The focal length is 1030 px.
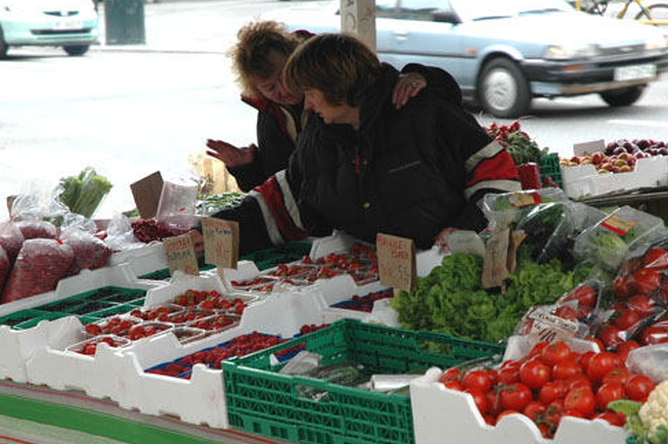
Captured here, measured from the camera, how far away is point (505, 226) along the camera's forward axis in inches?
120

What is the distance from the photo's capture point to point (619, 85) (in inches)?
463

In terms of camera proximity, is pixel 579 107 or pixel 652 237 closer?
pixel 652 237

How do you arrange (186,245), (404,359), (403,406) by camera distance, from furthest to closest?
(186,245) > (404,359) > (403,406)

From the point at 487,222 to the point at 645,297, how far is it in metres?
1.01

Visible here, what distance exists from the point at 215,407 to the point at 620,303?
3.50 feet

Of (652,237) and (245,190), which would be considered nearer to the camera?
(652,237)

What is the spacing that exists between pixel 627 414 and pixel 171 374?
1.31m

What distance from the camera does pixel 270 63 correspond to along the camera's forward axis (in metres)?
4.01

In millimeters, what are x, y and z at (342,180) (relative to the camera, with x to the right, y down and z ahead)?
(32, -148, 3695)

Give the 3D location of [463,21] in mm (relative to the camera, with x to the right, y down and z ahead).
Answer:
(1492, -2306, 11857)

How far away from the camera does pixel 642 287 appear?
2649 mm

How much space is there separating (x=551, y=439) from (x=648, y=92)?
39.7 ft

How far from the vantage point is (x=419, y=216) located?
3.66 meters

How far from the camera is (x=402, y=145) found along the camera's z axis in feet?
11.8

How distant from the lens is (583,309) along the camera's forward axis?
2.60m

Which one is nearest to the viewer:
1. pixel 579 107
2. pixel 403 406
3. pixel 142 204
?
pixel 403 406

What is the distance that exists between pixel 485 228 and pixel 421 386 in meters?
1.22

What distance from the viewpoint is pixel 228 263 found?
338cm

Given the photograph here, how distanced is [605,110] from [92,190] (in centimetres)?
884

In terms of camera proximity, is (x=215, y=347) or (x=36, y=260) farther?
(x=36, y=260)

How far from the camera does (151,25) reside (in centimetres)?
2559

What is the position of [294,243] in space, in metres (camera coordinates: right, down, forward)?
(-0.16, 0.09, 4.20)
